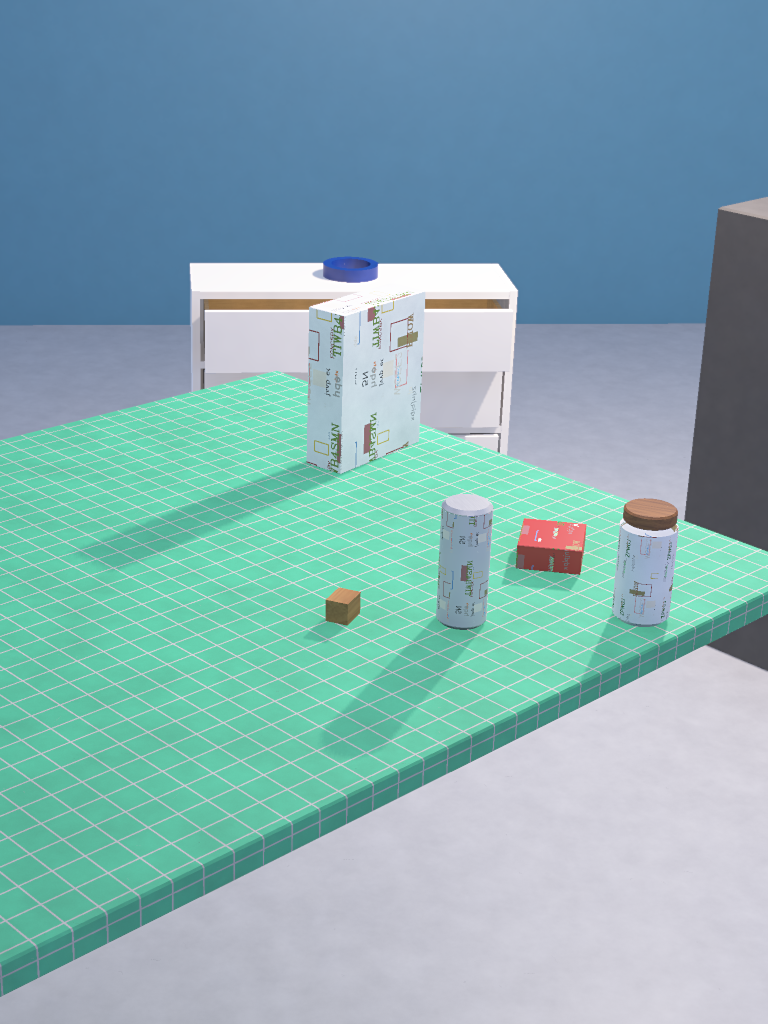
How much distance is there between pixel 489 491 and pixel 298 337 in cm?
107.4

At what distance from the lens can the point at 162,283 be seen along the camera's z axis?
5292 millimetres

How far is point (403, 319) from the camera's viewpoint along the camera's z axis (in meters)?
2.184

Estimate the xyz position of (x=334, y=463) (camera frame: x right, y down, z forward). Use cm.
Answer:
(-6.3, -6.2, 216.6)

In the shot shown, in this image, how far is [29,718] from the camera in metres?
1.568

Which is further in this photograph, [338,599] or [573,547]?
[573,547]

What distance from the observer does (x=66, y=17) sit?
495.5 centimetres

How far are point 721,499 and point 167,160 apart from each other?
2504 mm

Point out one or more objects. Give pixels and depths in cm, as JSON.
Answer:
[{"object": "box", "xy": [364, 376], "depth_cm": 215.0}]

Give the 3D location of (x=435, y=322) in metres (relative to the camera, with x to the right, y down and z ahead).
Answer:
(0.095, -0.350, 3.141)

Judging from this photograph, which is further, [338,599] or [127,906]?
[338,599]

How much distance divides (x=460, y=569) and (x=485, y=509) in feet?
0.221

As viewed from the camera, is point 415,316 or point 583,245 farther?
point 583,245

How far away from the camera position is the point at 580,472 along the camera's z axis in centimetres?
426.9

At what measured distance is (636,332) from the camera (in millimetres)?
5440

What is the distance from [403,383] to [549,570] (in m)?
0.422

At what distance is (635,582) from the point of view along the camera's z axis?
1764 mm

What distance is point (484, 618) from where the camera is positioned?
1.773m
